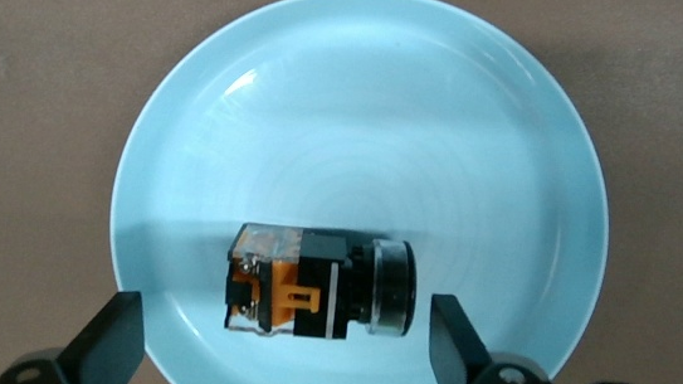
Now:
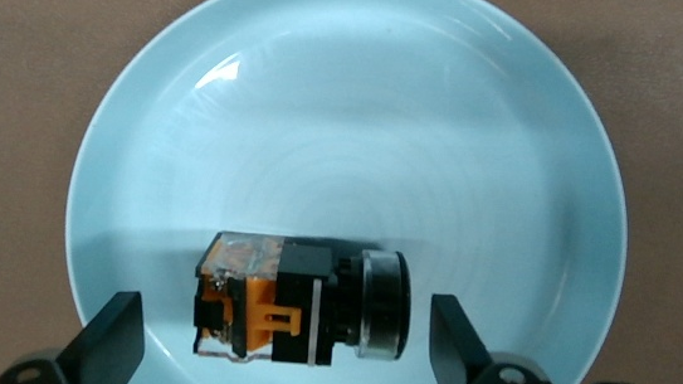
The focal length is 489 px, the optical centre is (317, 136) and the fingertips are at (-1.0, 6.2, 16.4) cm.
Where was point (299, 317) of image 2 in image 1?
[318, 296]
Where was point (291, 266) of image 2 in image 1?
[310, 251]
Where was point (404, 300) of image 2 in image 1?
[410, 282]
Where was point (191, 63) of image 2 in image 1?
[222, 72]
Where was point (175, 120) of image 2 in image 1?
[206, 122]
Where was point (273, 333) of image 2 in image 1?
[295, 310]
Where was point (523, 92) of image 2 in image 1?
[517, 100]
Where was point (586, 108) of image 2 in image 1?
[572, 115]
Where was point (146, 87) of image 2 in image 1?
[182, 94]
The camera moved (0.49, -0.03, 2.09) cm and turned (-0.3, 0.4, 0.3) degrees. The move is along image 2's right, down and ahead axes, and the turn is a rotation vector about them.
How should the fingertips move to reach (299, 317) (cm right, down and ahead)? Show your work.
Match in image 1: (318, 296)
Lens distortion: small
Corrected for the turn = (318, 296) rotated by (0.3, -0.4, -0.3) degrees = (315, 293)
Shift in y = 293 - 317 = -24 px
Pixels from centre = 293 - 136 = 157 px
Depth = (focal length · move down - pixels from centre · move ahead) / shift = (489 · (-0.03) - 157 · 2.09) / (-24) = (-14.67 - 328.13) / (-24) = -342.8 / (-24) = 14.3 cm
Right of the camera = (x - centre x) · depth / focal length = (299 - 317) · 14.3 / 489 = -0.5 cm
Down from the camera = (y - centre y) · depth / focal length = (317 - 136) · 14.3 / 489 = 5.3 cm
From the fingertips = (right, down, depth) - fingertips = (-0.5, 5.3, 14.3) - (-1.0, 6.2, 16.4) = (0.5, -0.9, -2.1) cm
Would the fingertips close on that exact spot? maybe
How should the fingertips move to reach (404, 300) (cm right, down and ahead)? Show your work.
Match in image 1: (410, 282)
Lens distortion: small
Corrected for the turn = (410, 282) rotated by (0.3, -0.4, -0.3) degrees = (407, 279)
Shift in y = 279 - 300 = -21 px
Pixels from centre = 279 - 136 = 143 px
Depth = (focal length · move down - pixels from centre · move ahead) / shift = (489 · (-0.03) - 143 · 2.09) / (-21) = (-14.67 - 298.87) / (-21) = -313.54 / (-21) = 14.9 cm
Right of the camera = (x - centre x) · depth / focal length = (404 - 317) · 14.9 / 489 = 2.7 cm
Down from the camera = (y - centre y) · depth / focal length = (300 - 136) · 14.9 / 489 = 5.0 cm
From the fingertips = (right, down, depth) - fingertips = (2.7, 5.0, 14.9) - (-1.0, 6.2, 16.4) = (3.7, -1.2, -1.5) cm
Would the fingertips close on that exact spot? maybe
